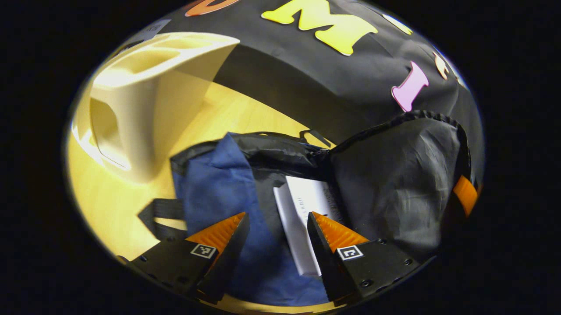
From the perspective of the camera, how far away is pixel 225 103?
32.1 centimetres

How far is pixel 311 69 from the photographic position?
12.86 inches

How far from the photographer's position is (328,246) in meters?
0.077

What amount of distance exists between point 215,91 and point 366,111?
0.516 m

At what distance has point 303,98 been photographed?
40.4cm

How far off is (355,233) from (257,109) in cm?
40.6

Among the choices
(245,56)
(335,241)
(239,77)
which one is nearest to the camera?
(335,241)

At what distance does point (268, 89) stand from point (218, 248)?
1.471 ft

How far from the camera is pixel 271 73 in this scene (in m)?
0.338

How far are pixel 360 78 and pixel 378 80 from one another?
8.0 cm

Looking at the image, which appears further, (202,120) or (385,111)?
(385,111)

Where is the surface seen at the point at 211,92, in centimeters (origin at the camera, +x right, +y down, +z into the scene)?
(-19.6, -21.6, 31.8)

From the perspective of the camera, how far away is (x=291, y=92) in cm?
39.2

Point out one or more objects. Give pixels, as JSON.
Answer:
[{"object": "white bookshelf", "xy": [149, 100]}, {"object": "white book", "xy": [302, 214]}, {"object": "blue schoolbag", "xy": [219, 183]}, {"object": "wooden table", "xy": [109, 205]}]

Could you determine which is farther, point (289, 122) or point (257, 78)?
point (289, 122)

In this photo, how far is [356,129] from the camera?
1.594 ft

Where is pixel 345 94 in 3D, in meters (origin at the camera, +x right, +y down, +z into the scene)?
(0.215, -0.242, 0.372)

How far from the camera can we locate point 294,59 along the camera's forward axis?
12.12 inches
